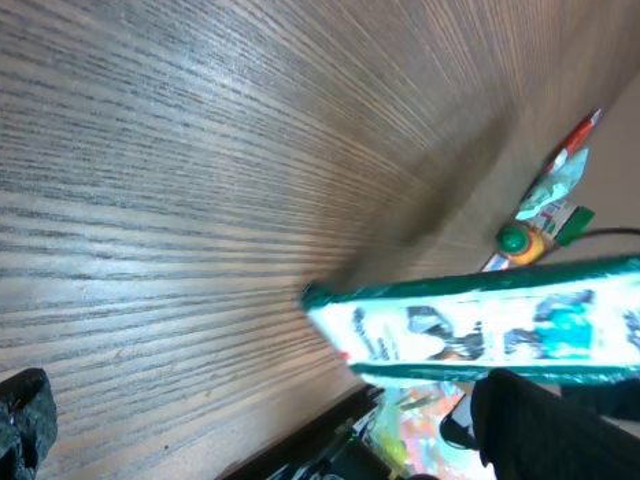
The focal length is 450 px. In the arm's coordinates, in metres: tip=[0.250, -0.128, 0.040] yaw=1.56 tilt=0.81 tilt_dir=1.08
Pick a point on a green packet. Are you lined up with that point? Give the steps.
Green packet: at (595, 321)
Going straight down, the gripper lands at: (120, 238)
Offset right in the image ~ 0.162 m
Offset up in the image ~ -0.084 m
Image right, in the arm's axes = (cos(yaw), sin(yaw)) = (cos(1.56), sin(1.56)) = (0.011, 1.000)
Image up, in the arm's axes = (-sin(yaw), cos(yaw)) = (-1.000, 0.011)
Move = offset right * image right + offset up * image up = 0.162 * (0.011, 1.000) + (-0.084) * (-1.000, 0.011) = (0.086, 0.161) m
Target = tip + move = (0.250, -0.128) + (0.086, 0.161) = (0.336, 0.033) m
Distance to move = sqrt(0.086**2 + 0.161**2) = 0.183 m
Lined up (within 0.02 m)? 0.183 >= 0.02, so no
